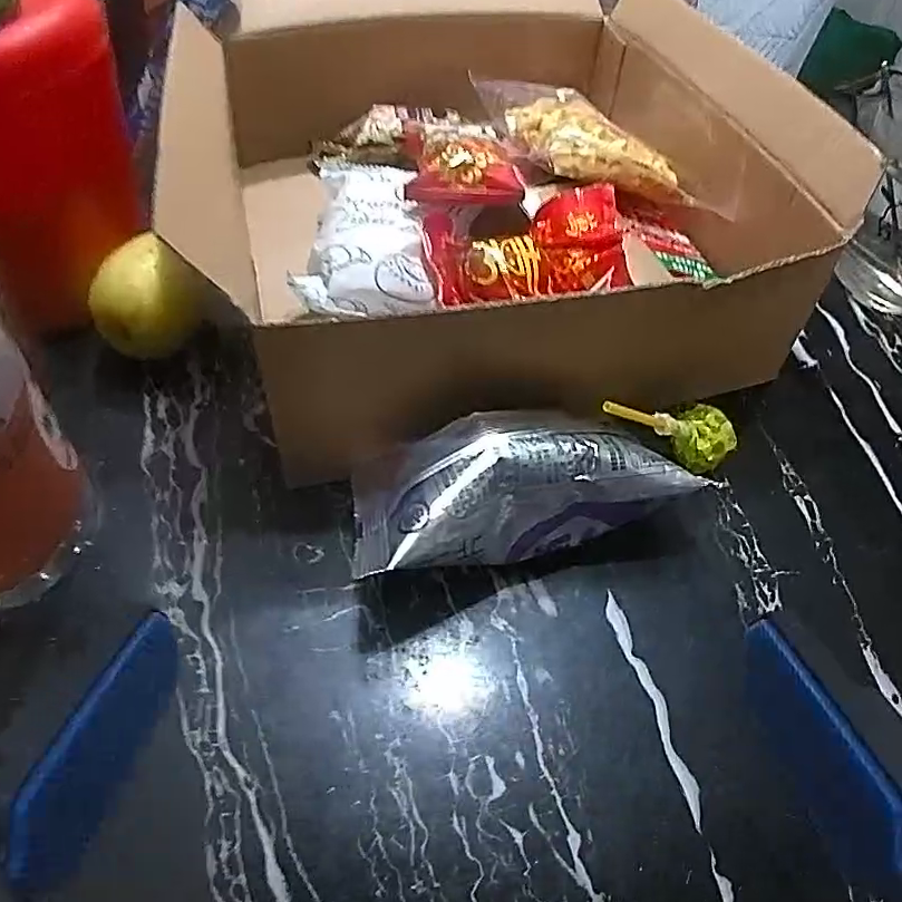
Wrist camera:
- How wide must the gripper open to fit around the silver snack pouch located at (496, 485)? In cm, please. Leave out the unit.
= 5
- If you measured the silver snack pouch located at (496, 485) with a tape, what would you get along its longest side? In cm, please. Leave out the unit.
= 11
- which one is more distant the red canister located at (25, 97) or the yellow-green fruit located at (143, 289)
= yellow-green fruit
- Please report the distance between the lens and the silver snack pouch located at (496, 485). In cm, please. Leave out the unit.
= 21
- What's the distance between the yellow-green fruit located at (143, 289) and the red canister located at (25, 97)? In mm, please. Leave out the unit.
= 95
